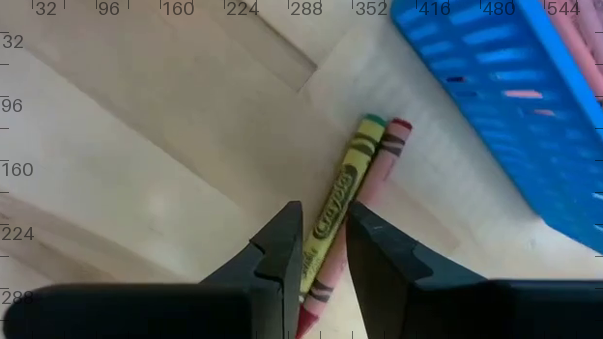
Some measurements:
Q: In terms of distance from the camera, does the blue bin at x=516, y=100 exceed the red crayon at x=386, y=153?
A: no
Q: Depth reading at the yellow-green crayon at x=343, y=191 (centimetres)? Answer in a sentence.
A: The distance between the lens and the yellow-green crayon at x=343, y=191 is 11.5 centimetres.
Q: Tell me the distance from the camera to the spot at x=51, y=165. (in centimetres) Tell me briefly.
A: The spot at x=51, y=165 is at a depth of 9.6 centimetres.
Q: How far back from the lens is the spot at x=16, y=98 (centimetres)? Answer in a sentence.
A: The camera is separated from the spot at x=16, y=98 by 9.2 centimetres.
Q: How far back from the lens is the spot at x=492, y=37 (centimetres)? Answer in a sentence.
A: Looking through the camera, the spot at x=492, y=37 is about 8.1 centimetres away.
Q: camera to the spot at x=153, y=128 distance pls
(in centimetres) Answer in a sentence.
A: The camera sees the spot at x=153, y=128 at a depth of 10.2 centimetres.
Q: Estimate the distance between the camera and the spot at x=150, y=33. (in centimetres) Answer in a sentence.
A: The camera is separated from the spot at x=150, y=33 by 9.9 centimetres.
